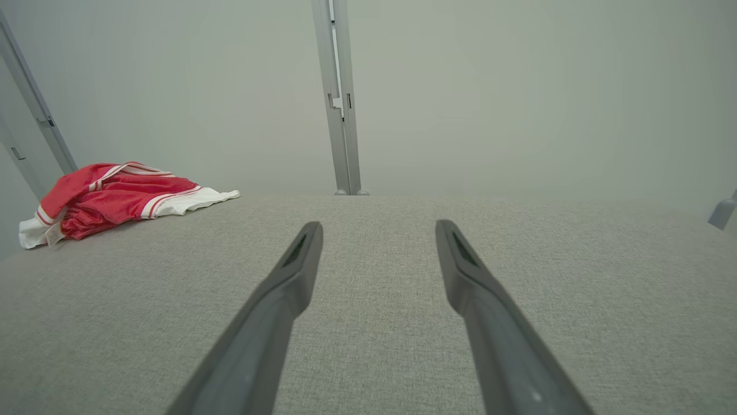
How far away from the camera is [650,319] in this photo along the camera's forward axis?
23.2 cm

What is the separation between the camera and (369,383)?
20.3 cm

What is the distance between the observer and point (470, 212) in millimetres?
409

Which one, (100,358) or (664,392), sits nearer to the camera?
(664,392)

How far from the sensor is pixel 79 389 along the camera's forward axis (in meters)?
0.210

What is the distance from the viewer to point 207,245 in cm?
36.4

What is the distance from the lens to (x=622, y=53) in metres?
0.564

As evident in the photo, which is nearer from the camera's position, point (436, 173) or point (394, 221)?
point (394, 221)

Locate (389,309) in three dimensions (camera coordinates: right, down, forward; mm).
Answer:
(19, 93, 255)

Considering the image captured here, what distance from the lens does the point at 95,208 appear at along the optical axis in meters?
0.404

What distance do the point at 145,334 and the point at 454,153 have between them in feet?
2.239

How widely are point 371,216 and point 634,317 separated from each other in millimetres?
298

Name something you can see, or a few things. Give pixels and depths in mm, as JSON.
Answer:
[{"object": "garment", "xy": [114, 196], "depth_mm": 426}]

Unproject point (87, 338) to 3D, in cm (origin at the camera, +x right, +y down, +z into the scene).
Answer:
(-26.2, 12.2, 25.0)

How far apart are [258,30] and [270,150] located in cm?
29.9

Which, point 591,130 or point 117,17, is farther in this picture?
point 117,17

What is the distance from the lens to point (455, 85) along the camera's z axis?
650 mm

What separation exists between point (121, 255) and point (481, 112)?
0.725m
